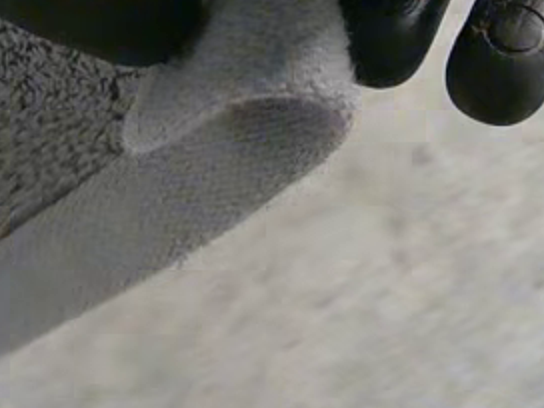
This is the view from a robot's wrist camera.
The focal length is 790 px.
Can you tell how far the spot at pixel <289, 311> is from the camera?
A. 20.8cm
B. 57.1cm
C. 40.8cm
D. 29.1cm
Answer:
B
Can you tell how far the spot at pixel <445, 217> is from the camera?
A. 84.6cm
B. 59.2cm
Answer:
B
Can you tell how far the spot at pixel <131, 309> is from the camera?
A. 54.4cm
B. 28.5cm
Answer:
A
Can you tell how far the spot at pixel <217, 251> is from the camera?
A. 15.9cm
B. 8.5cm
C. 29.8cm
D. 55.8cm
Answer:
D
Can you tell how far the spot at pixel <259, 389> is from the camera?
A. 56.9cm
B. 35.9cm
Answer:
A
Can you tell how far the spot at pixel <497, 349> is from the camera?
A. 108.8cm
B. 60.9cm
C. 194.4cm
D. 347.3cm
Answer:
B
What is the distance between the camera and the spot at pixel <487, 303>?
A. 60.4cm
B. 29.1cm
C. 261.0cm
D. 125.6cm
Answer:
A
